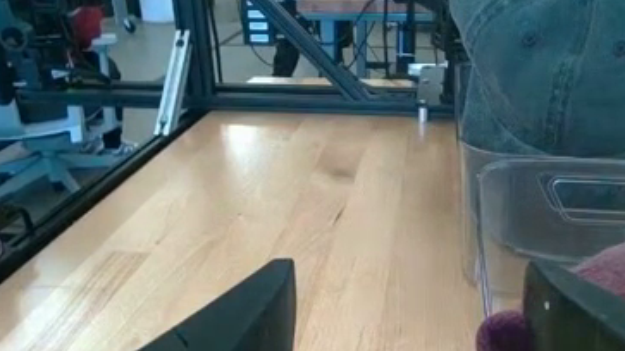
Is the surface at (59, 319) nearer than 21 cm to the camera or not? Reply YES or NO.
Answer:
NO
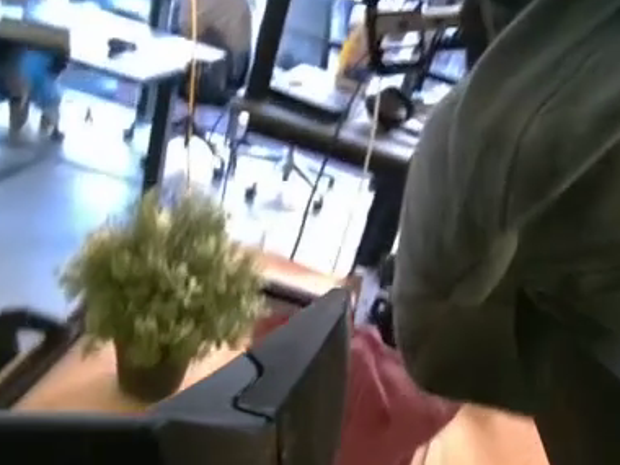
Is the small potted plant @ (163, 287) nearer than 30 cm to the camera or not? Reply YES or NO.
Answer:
NO
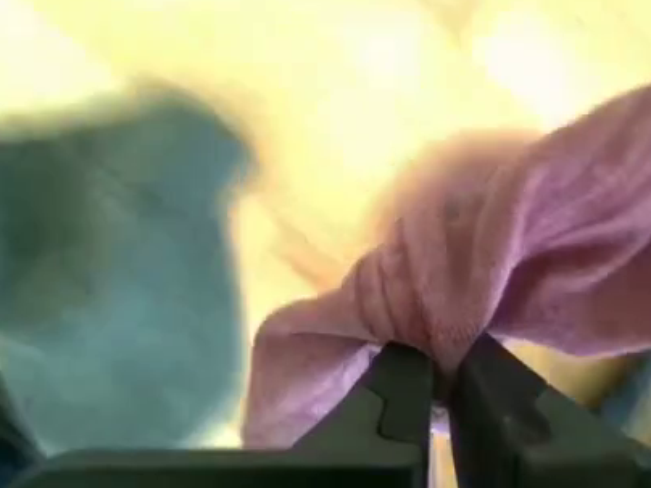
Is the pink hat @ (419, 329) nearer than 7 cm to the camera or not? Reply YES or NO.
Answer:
NO
